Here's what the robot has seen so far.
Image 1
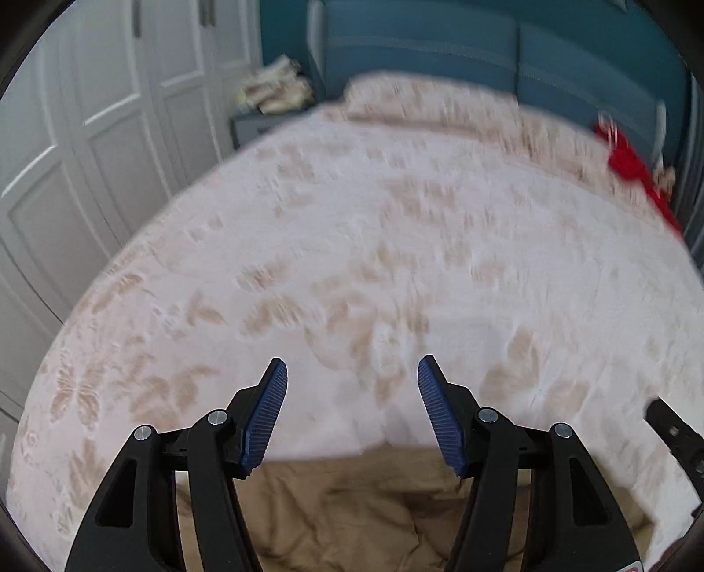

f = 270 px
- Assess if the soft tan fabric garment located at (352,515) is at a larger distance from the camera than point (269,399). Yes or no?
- yes
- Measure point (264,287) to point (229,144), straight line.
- around 54.5 inches
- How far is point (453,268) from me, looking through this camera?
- around 12.9 inches
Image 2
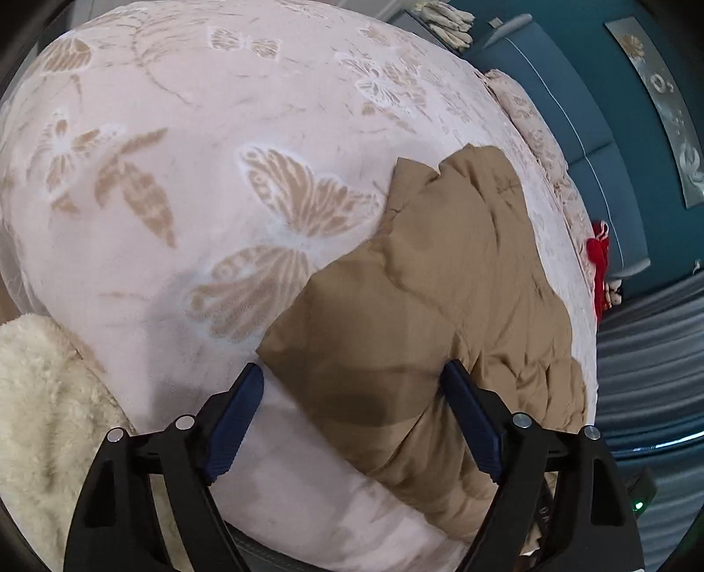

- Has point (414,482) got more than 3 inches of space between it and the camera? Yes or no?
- yes
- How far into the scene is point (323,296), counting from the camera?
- around 4.2 inches
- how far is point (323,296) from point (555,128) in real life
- around 71.9 inches
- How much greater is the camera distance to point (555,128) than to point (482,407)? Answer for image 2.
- around 38.2 inches
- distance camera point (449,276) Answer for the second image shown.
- around 5.0 inches
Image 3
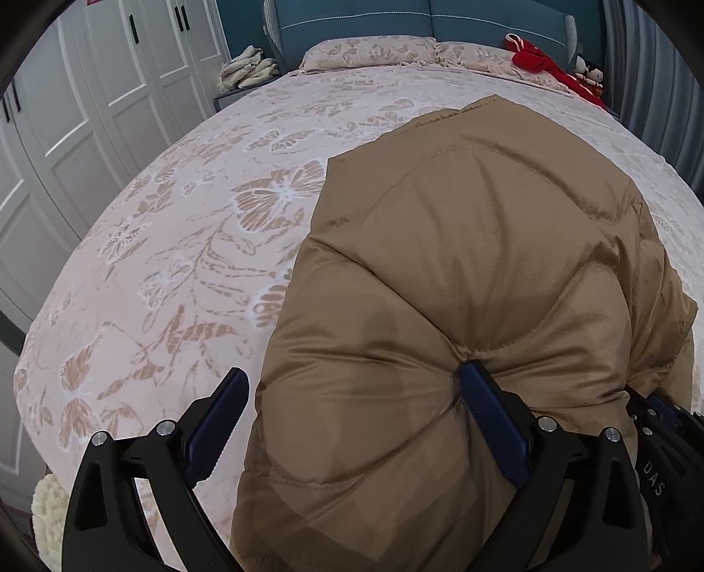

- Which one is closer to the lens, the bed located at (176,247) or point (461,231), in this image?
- point (461,231)
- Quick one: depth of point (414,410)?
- around 3.8 inches
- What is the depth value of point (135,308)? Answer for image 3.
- around 8.1 inches
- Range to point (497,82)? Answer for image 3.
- around 27.6 inches
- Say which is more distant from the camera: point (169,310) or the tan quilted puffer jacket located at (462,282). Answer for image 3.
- point (169,310)
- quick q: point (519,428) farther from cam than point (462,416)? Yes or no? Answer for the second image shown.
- no
